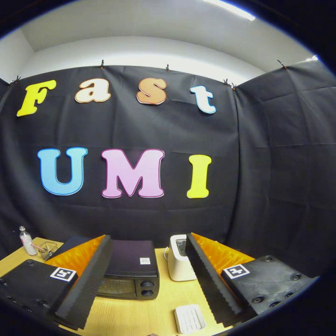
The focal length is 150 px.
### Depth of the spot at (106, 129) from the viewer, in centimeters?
About 78.3 centimeters from the camera.

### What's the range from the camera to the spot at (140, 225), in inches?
The spot at (140, 225) sits about 31.8 inches away.

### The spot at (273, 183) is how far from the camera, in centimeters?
84.8 centimeters or so.

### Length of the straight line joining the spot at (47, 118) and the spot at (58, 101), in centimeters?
Around 14.9 centimeters.

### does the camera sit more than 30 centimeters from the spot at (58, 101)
Yes.

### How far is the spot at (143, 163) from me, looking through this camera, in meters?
It's about 0.841 meters away.

